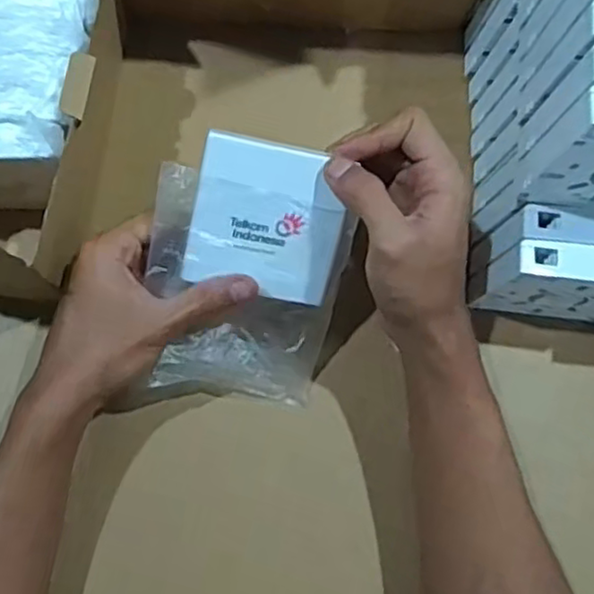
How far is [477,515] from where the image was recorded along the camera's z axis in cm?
36.2

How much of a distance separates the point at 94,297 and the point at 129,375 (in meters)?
0.048

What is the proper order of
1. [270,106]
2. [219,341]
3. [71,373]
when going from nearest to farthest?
1. [71,373]
2. [219,341]
3. [270,106]

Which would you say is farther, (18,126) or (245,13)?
(245,13)

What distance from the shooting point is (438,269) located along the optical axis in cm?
35.1

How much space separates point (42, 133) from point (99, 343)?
11.9 cm

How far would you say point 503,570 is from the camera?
0.353 metres

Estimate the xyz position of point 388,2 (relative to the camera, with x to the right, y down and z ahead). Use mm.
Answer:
(61, -199, 452)

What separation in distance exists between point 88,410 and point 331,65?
0.989ft

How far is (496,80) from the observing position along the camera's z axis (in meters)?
0.447

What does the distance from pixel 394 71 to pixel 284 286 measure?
0.208m

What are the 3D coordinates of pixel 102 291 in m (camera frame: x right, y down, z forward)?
(-0.107, -0.003, 0.356)

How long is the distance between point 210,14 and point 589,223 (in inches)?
12.61

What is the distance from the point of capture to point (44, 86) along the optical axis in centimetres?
36.1

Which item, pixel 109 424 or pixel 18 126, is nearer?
pixel 18 126

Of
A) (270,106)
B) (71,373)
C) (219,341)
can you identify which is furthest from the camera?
(270,106)

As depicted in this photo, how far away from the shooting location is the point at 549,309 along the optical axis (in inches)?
17.45

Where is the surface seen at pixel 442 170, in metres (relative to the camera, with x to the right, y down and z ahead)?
(0.076, -0.067, 0.356)

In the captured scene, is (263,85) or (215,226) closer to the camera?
(215,226)

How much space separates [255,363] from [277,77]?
213mm

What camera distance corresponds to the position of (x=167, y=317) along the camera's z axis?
1.190ft

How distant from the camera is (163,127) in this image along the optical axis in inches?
18.23

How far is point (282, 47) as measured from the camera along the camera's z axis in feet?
1.776
